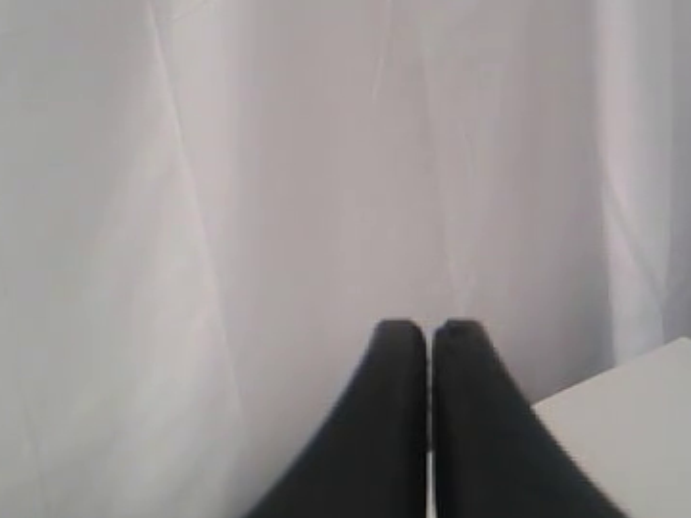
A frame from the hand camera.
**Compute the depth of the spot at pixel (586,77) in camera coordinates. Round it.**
around 97 centimetres

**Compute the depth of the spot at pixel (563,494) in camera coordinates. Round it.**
around 8 centimetres

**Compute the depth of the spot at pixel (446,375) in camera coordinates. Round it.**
around 10 centimetres

